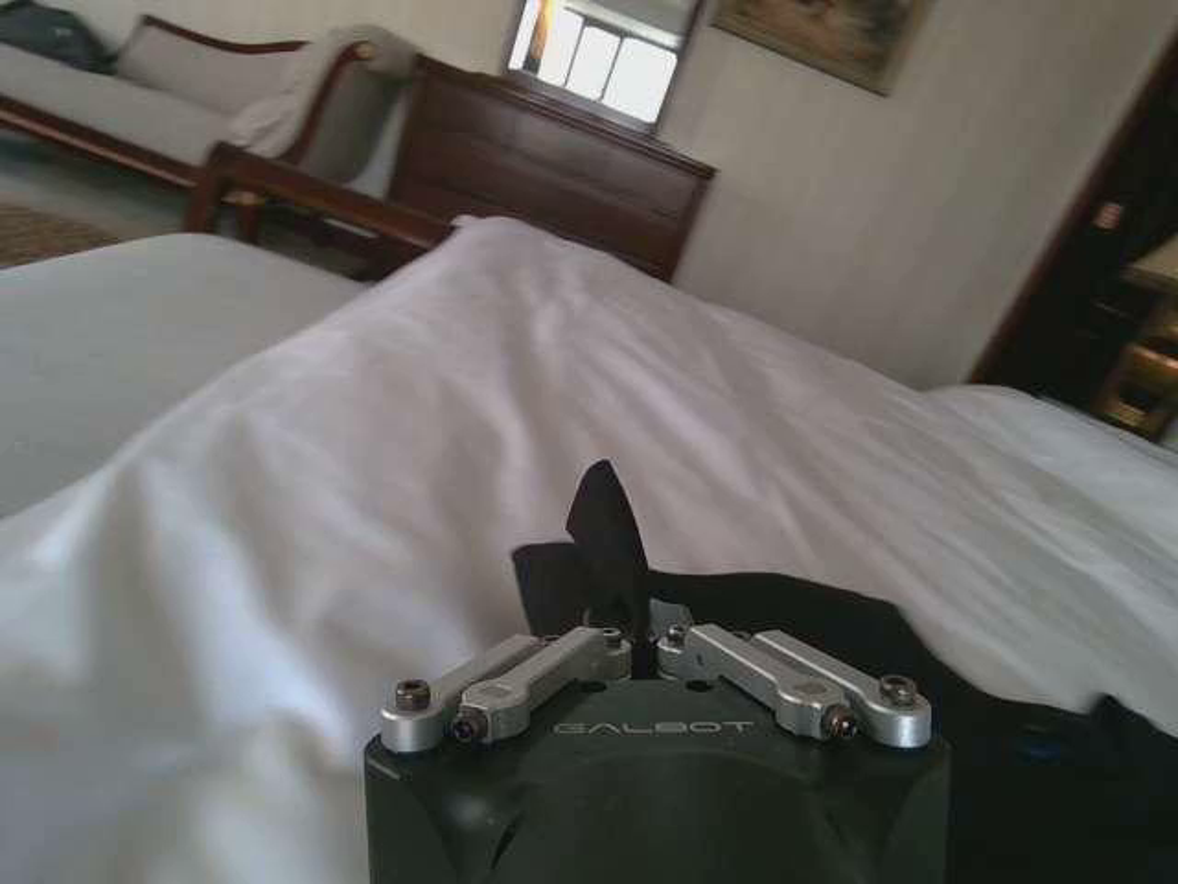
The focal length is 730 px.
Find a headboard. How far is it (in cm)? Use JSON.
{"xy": [488, 146], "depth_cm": 267.1}
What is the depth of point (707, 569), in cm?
42.2
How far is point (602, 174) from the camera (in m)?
2.70
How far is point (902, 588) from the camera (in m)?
0.51
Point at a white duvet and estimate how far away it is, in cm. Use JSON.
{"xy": [218, 606], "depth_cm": 26.9}
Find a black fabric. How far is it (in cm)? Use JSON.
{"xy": [1064, 796], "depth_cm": 35.5}
